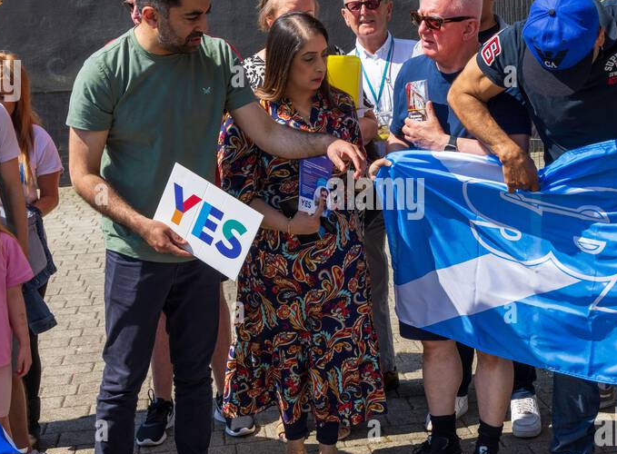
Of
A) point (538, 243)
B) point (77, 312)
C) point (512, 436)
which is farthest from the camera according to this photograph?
point (77, 312)

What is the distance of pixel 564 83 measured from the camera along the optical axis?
404 centimetres

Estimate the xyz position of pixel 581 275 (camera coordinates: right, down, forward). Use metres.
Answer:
(1.19, 0.21, 4.36)

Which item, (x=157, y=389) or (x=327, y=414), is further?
(x=157, y=389)

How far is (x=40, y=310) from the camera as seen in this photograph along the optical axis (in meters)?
5.12

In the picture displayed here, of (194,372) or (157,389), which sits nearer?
(194,372)

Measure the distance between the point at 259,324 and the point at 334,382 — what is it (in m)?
0.44

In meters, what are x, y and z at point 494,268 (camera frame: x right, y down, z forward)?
(0.85, 0.19, 4.58)

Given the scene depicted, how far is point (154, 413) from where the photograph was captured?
5548mm

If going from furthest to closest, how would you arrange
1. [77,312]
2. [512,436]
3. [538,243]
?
1. [77,312]
2. [512,436]
3. [538,243]

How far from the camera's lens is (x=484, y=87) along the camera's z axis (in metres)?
4.27

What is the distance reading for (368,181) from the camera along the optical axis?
15.4 feet

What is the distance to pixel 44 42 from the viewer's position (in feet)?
45.3

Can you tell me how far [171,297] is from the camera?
14.5 ft

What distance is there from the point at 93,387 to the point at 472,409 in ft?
7.89

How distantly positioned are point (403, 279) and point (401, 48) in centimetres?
178

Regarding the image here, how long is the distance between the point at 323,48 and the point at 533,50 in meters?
0.96

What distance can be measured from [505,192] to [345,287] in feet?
2.75

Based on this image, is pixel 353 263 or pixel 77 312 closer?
pixel 353 263

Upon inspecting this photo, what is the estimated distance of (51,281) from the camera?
30.8 feet

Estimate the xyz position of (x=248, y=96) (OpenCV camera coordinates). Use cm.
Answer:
(-26, -57, 445)

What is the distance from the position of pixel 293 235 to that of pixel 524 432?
169 cm

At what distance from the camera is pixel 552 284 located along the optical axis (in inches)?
174
